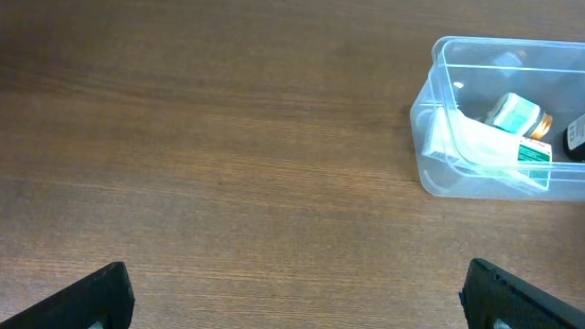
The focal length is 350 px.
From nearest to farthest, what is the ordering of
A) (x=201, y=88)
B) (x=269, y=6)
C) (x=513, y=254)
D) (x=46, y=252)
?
(x=46, y=252), (x=513, y=254), (x=201, y=88), (x=269, y=6)

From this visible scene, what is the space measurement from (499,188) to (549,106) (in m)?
0.160

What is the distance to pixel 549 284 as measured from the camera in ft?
1.045

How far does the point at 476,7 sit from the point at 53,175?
56.2 cm

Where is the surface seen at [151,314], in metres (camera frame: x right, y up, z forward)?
(-0.118, -0.125, 0.290)

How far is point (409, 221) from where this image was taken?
0.337m

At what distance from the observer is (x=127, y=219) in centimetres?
32.2

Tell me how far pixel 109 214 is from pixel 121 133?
8.7 cm

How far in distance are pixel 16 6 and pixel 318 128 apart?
15.80 inches

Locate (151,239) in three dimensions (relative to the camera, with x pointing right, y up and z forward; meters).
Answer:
(-0.128, -0.068, 0.316)

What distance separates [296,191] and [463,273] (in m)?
0.175

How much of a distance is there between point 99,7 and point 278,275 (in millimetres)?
394

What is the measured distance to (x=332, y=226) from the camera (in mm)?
331

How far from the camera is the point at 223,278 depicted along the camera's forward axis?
30.5cm

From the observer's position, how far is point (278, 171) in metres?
0.351

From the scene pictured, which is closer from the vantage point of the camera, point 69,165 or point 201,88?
point 69,165

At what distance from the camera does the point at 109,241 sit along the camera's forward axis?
0.313 m

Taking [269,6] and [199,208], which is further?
[269,6]

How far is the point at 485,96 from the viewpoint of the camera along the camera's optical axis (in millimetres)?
380

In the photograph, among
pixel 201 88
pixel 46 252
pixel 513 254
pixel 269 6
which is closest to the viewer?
pixel 46 252

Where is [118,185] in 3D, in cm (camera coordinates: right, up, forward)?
(-16.8, -2.0, 33.5)

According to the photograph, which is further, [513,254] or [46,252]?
[513,254]

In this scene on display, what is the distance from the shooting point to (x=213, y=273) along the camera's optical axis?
0.307 metres
